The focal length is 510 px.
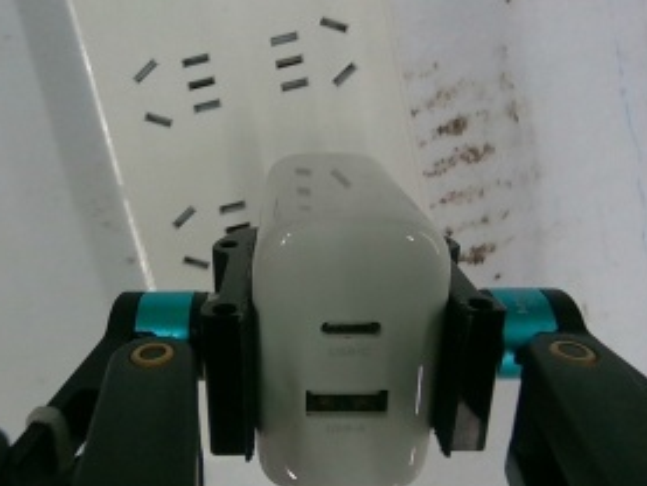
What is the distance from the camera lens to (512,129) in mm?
179

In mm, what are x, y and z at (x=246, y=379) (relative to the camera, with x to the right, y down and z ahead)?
(-12, 21, 78)

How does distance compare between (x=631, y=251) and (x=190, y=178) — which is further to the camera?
(x=631, y=251)

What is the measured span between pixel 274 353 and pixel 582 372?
4.3cm

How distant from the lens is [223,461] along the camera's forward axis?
0.187 metres

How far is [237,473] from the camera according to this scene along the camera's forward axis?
0.617ft

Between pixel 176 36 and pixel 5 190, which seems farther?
pixel 5 190

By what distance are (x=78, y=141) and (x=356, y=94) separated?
94mm

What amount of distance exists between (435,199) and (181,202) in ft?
0.287

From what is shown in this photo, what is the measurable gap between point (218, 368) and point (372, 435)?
0.028 metres

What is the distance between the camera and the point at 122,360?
67 millimetres

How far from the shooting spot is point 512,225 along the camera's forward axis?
18.4 centimetres

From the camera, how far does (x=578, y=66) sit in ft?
0.584

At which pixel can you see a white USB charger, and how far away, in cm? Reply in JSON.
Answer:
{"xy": [346, 346], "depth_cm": 7.9}

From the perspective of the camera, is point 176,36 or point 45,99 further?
point 45,99

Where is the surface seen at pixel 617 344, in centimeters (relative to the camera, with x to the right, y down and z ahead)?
(10.7, 3.7, 19.6)

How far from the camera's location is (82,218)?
0.550 ft

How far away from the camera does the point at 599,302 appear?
19.2 centimetres
